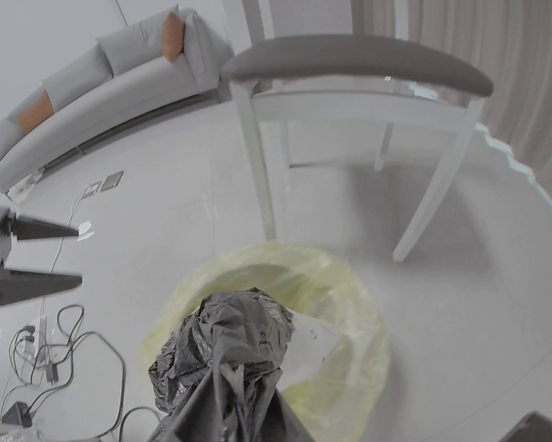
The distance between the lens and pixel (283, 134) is seventy-two centimetres.
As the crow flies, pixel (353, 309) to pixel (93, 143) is two hundred eighteen centimetres.
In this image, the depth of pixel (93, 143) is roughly one hundred forty-two centimetres.
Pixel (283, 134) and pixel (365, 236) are forty-two centimetres apart.
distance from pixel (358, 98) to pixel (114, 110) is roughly one hundred sixty-five centimetres
